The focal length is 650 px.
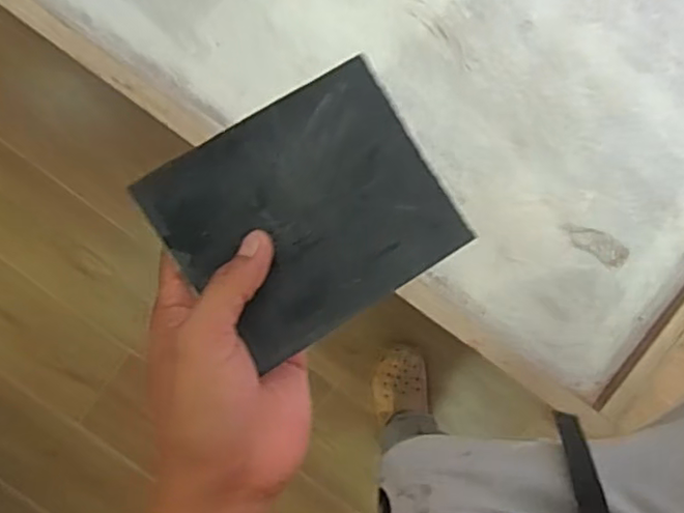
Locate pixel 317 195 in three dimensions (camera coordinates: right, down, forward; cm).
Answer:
(-1.2, -3.1, 34.1)

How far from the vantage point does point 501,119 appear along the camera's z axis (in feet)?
3.353

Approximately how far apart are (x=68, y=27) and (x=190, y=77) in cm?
18.6

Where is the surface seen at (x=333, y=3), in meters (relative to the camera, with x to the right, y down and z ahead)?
(-0.010, -0.385, 1.044)

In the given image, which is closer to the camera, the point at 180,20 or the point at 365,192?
the point at 365,192

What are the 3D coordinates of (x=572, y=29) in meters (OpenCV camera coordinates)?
(0.361, -0.349, 1.030)

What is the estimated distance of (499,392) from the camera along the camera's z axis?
1410 mm

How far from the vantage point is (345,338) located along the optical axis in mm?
1385

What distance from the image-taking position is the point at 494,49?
103.2 cm

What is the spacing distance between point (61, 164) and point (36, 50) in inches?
9.61

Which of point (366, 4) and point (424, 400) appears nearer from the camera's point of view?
point (366, 4)

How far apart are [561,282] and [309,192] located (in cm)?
77.1

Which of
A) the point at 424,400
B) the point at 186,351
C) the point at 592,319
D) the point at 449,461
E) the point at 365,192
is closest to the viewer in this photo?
the point at 186,351

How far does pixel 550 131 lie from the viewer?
1026 millimetres

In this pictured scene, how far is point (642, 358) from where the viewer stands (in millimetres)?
990

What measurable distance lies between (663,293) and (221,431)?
2.998 ft

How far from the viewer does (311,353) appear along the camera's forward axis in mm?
1376

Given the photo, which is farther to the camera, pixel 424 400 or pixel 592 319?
pixel 424 400

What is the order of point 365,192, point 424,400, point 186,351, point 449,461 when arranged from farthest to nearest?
point 424,400 → point 449,461 → point 365,192 → point 186,351

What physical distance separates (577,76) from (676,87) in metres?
0.157

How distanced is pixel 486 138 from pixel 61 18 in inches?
26.33

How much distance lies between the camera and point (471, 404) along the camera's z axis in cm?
142.0

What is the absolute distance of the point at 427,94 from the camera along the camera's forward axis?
1.010 metres
